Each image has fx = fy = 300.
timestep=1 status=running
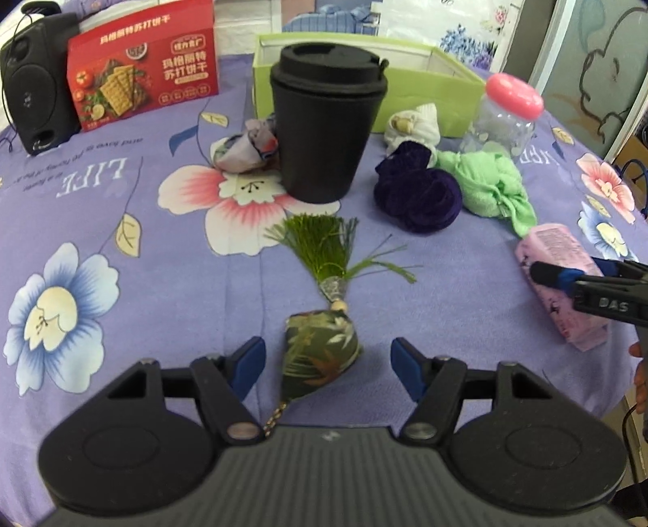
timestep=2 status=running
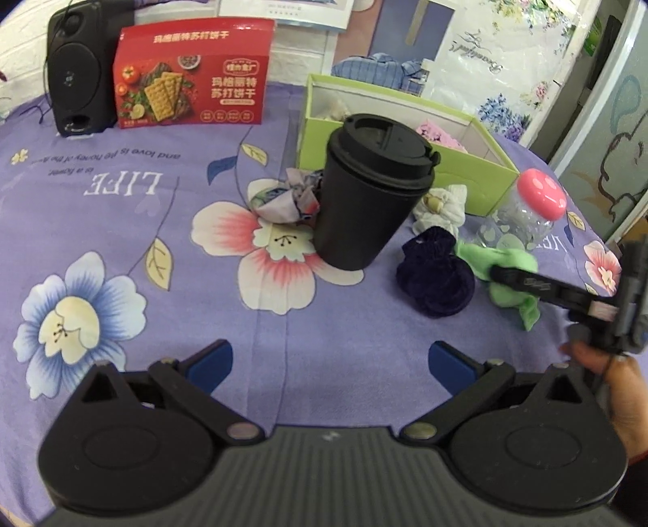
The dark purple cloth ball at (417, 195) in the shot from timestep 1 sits 22.0 centimeters from the camera.
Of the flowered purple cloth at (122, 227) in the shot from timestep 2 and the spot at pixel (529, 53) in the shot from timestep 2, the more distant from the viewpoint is the spot at pixel (529, 53) in the shot from timestep 2.
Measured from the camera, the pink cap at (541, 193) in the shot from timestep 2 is 24.7 centimeters away.
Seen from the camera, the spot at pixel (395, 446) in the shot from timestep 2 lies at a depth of 5.4 centimeters.
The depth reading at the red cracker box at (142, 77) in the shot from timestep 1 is 29.1 centimeters.
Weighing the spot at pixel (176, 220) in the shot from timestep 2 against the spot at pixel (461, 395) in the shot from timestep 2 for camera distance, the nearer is the spot at pixel (461, 395) in the shot from timestep 2.
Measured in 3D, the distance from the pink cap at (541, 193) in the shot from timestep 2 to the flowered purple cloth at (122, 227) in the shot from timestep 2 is 41.7 centimeters.
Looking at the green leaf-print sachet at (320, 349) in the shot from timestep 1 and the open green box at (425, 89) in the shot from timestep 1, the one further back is the open green box.
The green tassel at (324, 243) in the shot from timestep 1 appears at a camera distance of 21.9 centimeters.
